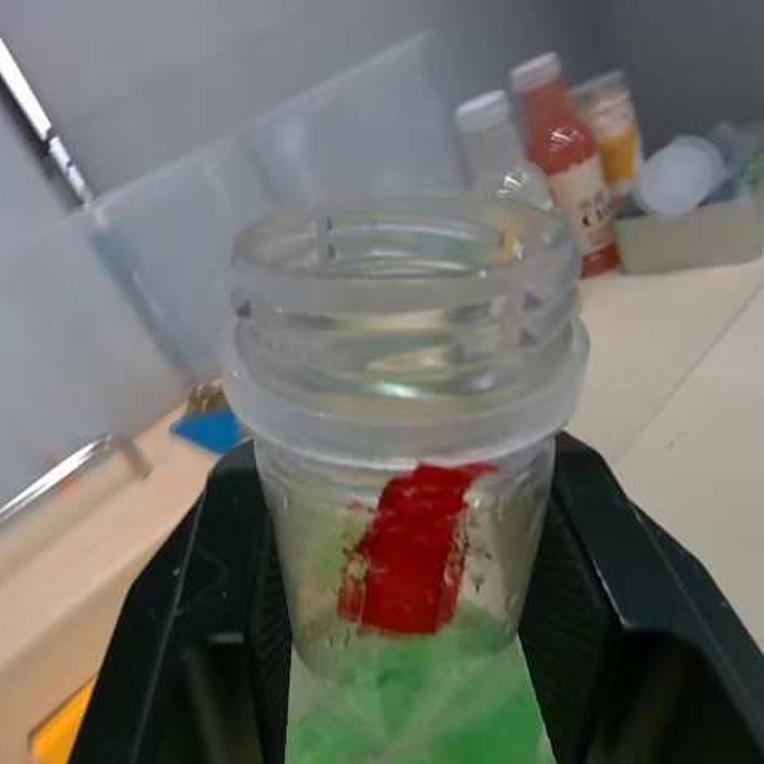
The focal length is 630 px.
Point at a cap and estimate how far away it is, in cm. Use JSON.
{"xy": [535, 72], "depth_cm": 52.1}
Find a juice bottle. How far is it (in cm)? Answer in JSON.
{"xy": [561, 139], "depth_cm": 53.1}
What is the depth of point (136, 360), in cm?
40.1
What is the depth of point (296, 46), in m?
0.823
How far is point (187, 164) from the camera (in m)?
0.400
